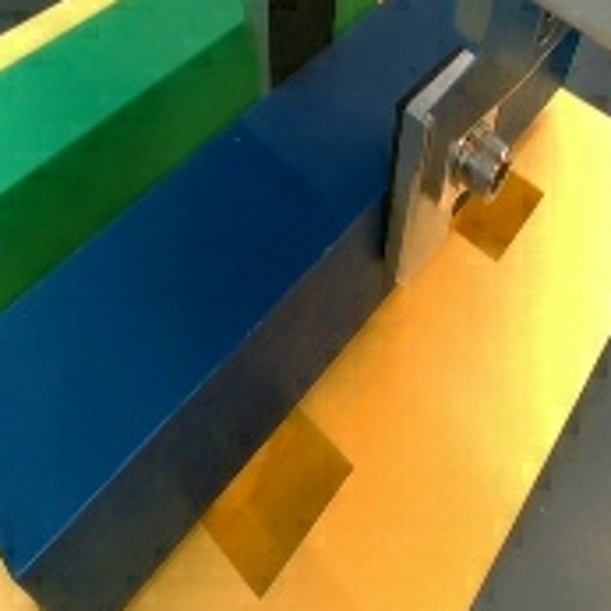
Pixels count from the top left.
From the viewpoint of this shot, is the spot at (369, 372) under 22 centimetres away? yes
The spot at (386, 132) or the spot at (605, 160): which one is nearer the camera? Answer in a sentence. Looking at the spot at (386, 132) and the spot at (605, 160), what sits nearer the lens is the spot at (386, 132).
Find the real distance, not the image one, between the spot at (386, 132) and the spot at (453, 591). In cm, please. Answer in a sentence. Going straight from the spot at (386, 132) to the spot at (453, 591) covers 8.0 centimetres.
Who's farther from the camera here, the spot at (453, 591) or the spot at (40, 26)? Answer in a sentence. For the spot at (453, 591) versus the spot at (40, 26), the deeper object is the spot at (40, 26).
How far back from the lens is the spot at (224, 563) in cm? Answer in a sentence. The camera is separated from the spot at (224, 563) by 12.4 centimetres.
